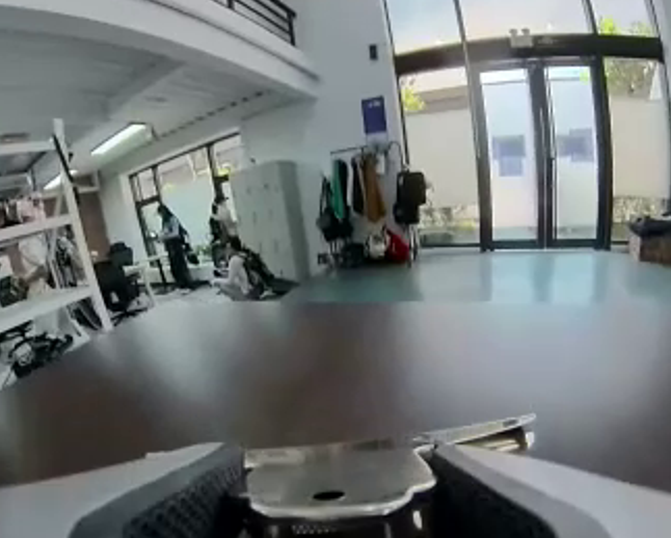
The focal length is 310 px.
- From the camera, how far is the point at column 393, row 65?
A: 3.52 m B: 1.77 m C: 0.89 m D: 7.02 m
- A
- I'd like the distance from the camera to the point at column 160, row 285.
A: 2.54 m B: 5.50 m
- B
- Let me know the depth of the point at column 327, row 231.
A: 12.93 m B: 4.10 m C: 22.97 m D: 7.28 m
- B
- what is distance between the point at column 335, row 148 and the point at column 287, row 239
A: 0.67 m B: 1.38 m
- B
